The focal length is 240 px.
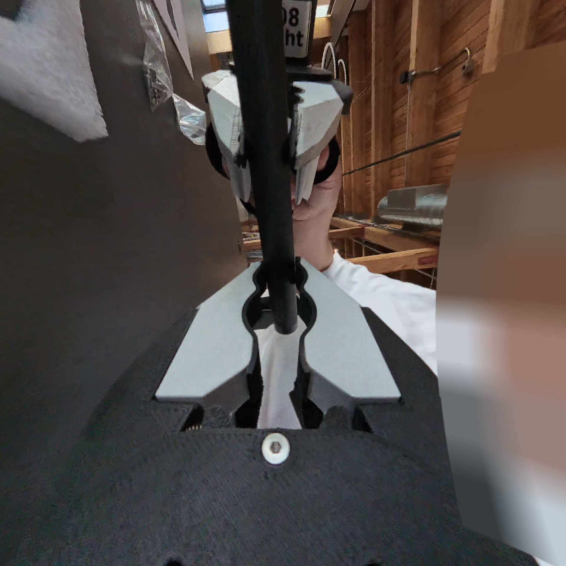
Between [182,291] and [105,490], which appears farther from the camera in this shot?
[182,291]

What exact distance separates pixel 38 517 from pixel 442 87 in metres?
4.37

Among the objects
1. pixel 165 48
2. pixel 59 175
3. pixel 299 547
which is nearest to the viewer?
pixel 299 547

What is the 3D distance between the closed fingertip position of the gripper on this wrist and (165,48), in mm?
265

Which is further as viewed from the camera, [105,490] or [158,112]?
[158,112]

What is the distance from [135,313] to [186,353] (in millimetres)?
78

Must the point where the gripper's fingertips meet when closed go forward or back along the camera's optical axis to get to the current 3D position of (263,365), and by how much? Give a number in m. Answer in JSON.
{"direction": "forward", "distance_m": 0.088}

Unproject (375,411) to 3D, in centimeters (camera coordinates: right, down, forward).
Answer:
(2.3, 3.3, 6.0)

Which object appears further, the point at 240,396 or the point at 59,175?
the point at 59,175

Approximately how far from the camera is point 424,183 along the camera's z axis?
344.7 cm

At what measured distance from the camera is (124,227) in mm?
135

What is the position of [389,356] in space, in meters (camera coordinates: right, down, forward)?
(0.033, 0.023, 0.074)

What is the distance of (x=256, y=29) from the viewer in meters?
0.07

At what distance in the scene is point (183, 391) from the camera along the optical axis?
0.07 meters

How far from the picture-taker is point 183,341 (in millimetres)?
81

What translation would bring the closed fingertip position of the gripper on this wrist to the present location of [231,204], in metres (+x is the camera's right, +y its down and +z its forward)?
(-0.106, -0.148, 0.337)

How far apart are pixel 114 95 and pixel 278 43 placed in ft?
0.41

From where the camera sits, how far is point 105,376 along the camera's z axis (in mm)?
107

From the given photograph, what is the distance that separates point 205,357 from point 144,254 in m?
0.11

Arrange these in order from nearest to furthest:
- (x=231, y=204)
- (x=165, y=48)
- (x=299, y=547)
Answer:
(x=299, y=547), (x=165, y=48), (x=231, y=204)

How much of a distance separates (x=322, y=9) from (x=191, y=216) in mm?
6457

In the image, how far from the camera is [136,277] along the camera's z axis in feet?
0.46

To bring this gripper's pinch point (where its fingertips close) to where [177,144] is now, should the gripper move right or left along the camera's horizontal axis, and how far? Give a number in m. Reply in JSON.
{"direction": "left", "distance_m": 0.103}

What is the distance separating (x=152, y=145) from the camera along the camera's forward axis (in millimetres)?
182

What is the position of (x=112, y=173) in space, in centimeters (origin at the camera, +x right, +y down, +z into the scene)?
(-9.3, -6.0, 13.0)

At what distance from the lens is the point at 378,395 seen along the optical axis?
64 millimetres

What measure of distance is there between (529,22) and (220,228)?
128.70 inches
